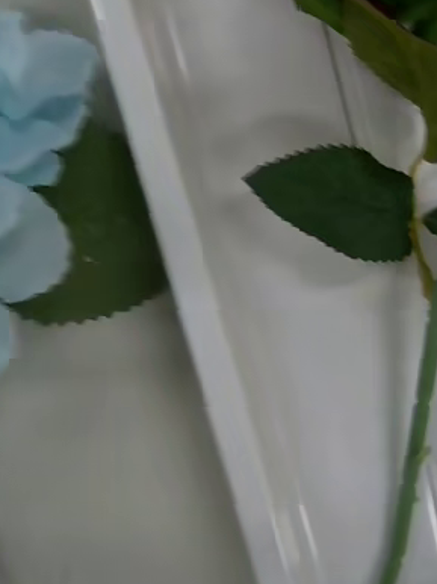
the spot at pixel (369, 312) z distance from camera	21.2 centimeters.
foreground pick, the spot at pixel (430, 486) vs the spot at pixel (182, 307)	The spot at pixel (182, 307).
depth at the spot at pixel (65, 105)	18.1 centimeters.
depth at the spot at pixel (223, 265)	21.5 centimeters.
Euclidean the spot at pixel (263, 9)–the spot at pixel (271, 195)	6.4 centimeters.
